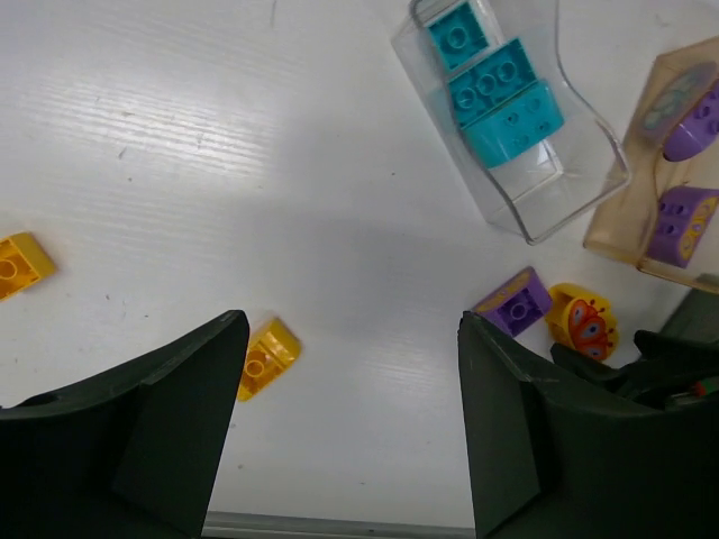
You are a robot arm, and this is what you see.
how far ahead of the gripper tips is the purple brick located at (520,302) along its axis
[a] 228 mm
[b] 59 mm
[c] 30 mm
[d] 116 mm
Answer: d
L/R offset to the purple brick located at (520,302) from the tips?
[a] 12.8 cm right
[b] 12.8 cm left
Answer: a
